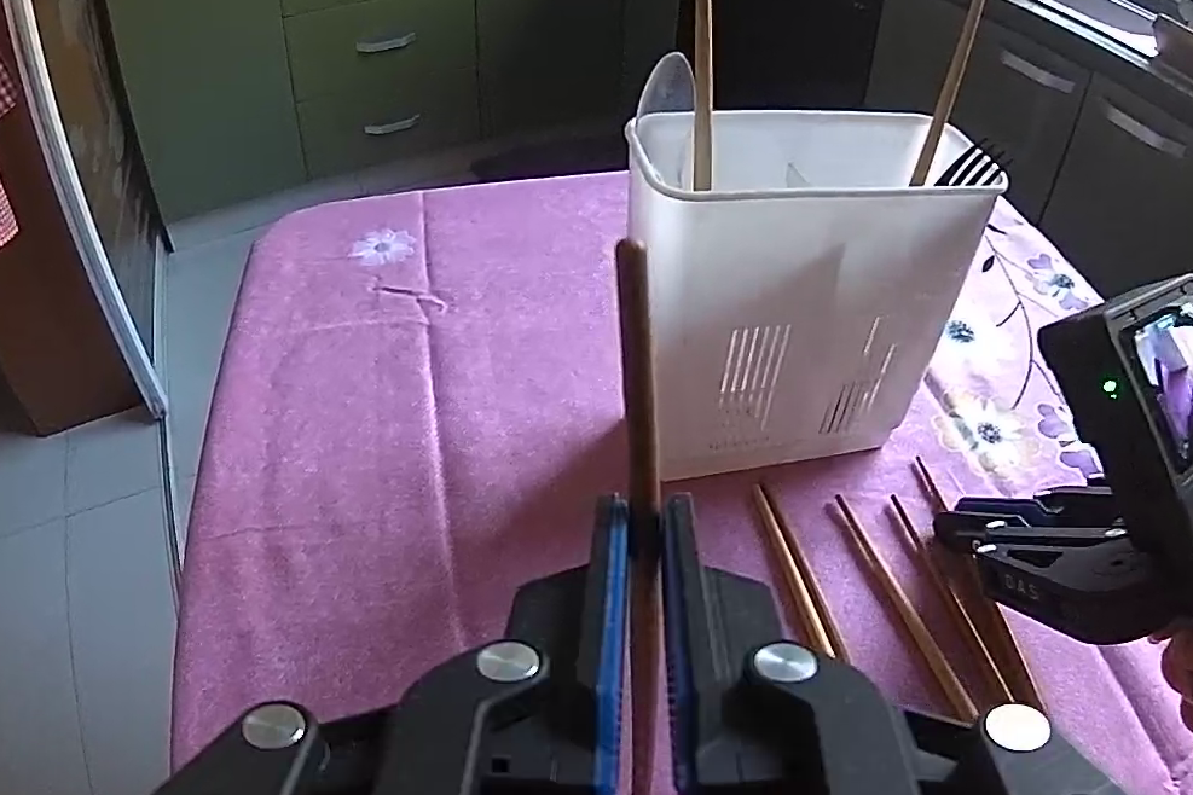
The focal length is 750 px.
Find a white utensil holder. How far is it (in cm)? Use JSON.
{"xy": [805, 319], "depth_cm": 28.5}
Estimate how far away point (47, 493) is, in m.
1.059
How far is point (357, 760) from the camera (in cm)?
6.6
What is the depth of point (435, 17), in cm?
163.1
